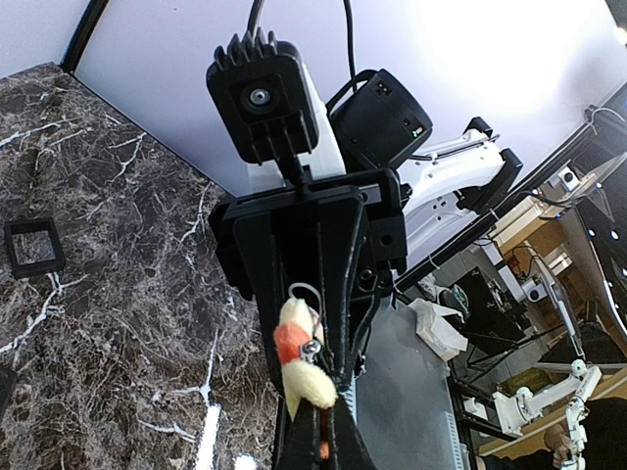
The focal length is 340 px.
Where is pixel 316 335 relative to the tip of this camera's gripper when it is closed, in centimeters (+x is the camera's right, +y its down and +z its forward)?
(0.0, -2.0, 1.5)

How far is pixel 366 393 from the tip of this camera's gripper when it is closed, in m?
0.551

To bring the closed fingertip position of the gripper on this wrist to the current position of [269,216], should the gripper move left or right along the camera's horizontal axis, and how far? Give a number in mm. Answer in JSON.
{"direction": "left", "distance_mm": 20}

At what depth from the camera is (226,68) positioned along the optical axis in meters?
0.109

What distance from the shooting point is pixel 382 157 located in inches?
8.88

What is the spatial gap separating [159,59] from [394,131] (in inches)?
23.69

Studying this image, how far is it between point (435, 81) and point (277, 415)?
661mm

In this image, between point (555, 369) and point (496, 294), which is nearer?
point (555, 369)

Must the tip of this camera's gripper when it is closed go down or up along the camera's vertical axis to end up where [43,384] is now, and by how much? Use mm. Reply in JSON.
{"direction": "down", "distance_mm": 99}

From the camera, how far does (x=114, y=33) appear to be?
55.3 centimetres

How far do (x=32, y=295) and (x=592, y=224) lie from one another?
5898mm

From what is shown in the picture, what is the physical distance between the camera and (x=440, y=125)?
2.125 ft

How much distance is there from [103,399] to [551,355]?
2992 millimetres

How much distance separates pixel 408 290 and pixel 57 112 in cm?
97.2

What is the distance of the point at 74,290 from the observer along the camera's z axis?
1.090 feet

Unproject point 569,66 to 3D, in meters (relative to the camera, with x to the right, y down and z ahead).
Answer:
(0.590, -0.378, 0.534)

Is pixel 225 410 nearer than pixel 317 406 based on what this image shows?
No

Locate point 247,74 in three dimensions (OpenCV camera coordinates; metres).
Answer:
(-0.022, -0.057, 0.112)

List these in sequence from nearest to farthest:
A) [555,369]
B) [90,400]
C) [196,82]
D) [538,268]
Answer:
[90,400], [196,82], [538,268], [555,369]

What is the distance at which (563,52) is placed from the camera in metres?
0.520

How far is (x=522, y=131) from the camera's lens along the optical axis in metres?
0.634

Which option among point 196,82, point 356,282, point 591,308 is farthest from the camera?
point 591,308

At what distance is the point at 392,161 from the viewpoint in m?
0.232

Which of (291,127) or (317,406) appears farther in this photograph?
(291,127)

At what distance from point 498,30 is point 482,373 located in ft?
10.693

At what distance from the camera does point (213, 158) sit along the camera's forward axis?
707 mm

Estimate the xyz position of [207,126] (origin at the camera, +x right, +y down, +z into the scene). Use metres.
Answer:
(-0.216, -0.225, 0.668)
